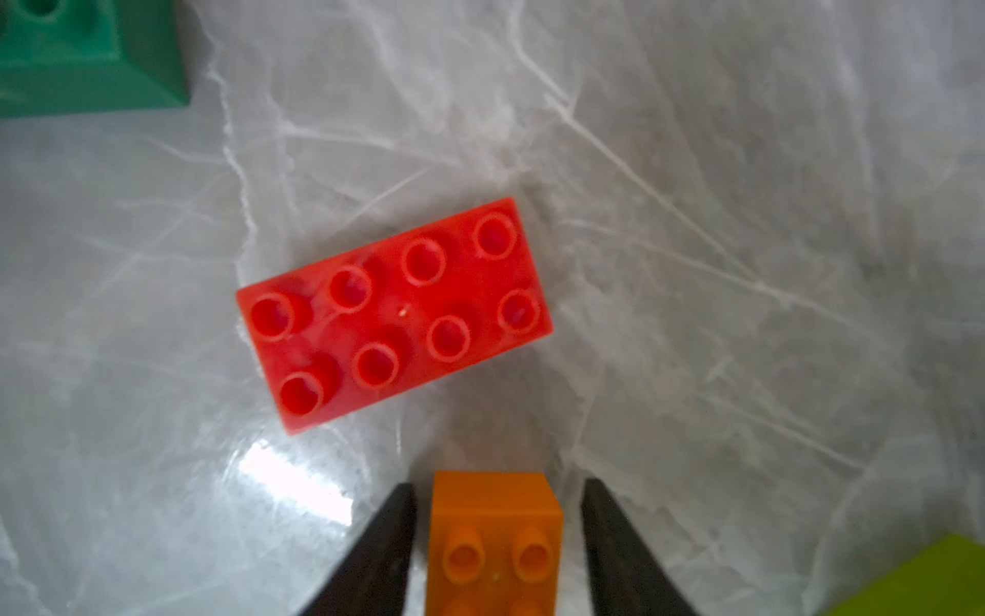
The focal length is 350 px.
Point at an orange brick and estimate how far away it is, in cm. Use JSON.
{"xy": [496, 543], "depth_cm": 8.1}
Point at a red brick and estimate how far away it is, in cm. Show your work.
Location: (394, 314)
Endpoints: (261, 364), (535, 268)
Size in pixels = sqrt((535 - 261)^2 + (364 - 268)^2) = 290 px
Real size: about 6.3 cm
Distance = focal length * real size / size in pixels = 350 * 6.3 / 290 = 7.6 cm
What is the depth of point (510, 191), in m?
0.099
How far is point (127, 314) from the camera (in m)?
0.087
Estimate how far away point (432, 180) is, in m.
0.096
